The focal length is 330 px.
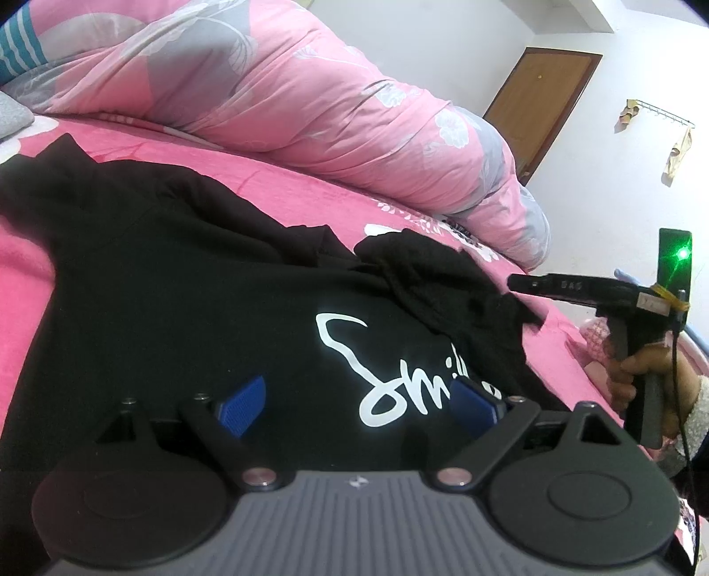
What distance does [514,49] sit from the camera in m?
1.877

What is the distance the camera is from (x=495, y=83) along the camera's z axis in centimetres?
205.4

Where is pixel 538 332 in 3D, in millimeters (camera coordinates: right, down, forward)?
(291, 45, 479)

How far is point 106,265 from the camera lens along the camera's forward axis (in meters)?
0.134

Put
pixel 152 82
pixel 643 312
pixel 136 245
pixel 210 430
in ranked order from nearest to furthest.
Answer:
pixel 210 430 < pixel 136 245 < pixel 643 312 < pixel 152 82

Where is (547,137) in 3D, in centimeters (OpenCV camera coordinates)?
(117.2, -103.1, 161.2)

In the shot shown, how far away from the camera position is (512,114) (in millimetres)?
1904

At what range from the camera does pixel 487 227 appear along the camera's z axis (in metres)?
0.773

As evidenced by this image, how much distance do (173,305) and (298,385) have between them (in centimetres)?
7.4

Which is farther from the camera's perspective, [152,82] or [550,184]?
[550,184]

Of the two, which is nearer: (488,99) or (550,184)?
(550,184)

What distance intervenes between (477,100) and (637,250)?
68.61 inches

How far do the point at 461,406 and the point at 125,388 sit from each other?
0.133 metres

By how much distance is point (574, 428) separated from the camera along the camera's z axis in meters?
0.071

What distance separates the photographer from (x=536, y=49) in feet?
5.721

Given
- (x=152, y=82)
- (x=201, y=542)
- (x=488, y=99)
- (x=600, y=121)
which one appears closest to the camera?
(x=201, y=542)

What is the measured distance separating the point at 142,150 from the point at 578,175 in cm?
192.7

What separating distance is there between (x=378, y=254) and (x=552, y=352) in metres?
0.336

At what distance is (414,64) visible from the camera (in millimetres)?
1900

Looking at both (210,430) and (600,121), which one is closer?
(210,430)

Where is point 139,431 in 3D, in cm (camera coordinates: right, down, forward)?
(-5.7, 3.3, 6.9)

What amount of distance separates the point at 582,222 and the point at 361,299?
5.489 ft

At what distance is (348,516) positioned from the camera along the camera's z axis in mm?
51
